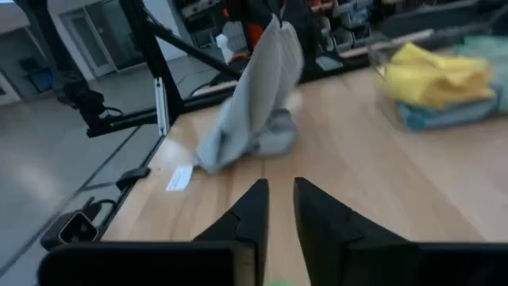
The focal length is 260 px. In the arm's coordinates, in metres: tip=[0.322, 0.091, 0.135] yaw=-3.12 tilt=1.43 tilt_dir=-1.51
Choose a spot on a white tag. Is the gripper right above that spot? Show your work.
White tag: at (182, 175)
Where the gripper would land: below the image
Offset right in the image ≈ -0.178 m
Offset up in the image ≈ 0.265 m
Image right, in the arm's axes = (cos(yaw), sin(yaw)) = (cos(-3.12), sin(-3.12)) = (-1.000, -0.022)
Image up, in the arm's axes = (-sin(yaw), cos(yaw)) = (0.022, -1.000)
Move = offset right × image right + offset up × image up = -0.178 × (-1.000, -0.022) + 0.265 × (0.022, -1.000) = (0.184, -0.261) m
Target = tip + move = (0.322, 0.091) + (0.184, -0.261) = (0.506, -0.170) m
Distance to move = √(0.184² + (-0.261)²) = 0.319 m
Lined up (within 0.02 m)? 0.319 ≥ 0.02, so no
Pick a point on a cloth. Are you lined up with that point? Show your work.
Cloth: at (255, 129)
Where the gripper would land: below the image
Offset right in the image ≈ -0.034 m
Offset up in the image ≈ 0.231 m
Image right, in the arm's axes = (cos(yaw), sin(yaw)) = (cos(-3.12), sin(-3.12)) = (-1.000, -0.022)
Image up, in the arm's axes = (-sin(yaw), cos(yaw)) = (0.022, -1.000)
Move = offset right × image right + offset up × image up = -0.034 × (-1.000, -0.022) + 0.231 × (0.022, -1.000) = (0.039, -0.230) m
Target = tip + move = (0.322, 0.091) + (0.039, -0.230) = (0.361, -0.139) m
Distance to move = √(0.039² + (-0.230)²) = 0.233 m
Lined up (within 0.02 m)? 0.233 ≥ 0.02, so no
